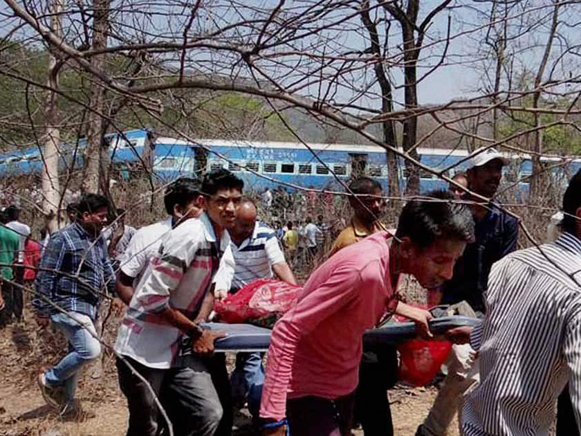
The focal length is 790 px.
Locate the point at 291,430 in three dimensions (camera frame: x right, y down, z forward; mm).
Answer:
(4, 790, 2953)

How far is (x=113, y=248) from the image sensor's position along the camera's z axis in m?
7.12

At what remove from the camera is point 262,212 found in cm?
1147

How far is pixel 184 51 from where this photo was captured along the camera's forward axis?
213cm

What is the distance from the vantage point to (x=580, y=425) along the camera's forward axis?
204 centimetres

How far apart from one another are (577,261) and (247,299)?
84.8 inches

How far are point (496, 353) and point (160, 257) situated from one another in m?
1.69

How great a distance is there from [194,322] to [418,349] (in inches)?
43.6

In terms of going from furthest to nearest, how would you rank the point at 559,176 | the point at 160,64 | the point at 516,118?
the point at 559,176 → the point at 160,64 → the point at 516,118

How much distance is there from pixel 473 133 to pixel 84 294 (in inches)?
150

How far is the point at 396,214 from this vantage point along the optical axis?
31.5 ft

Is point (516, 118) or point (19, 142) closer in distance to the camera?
point (516, 118)

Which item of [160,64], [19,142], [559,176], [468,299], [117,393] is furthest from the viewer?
[559,176]

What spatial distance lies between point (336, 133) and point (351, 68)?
61cm

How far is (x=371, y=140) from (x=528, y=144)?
11.9ft

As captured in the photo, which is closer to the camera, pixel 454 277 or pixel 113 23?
pixel 113 23

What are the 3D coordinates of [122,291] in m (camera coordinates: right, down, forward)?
(-0.90, 0.39, 4.25)

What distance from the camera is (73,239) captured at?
5406 millimetres

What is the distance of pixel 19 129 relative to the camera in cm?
341

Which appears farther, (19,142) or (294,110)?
(19,142)

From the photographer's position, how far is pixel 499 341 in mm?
2351

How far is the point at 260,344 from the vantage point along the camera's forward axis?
3.83 m

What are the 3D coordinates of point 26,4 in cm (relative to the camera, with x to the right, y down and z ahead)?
(-81, -65, 244)
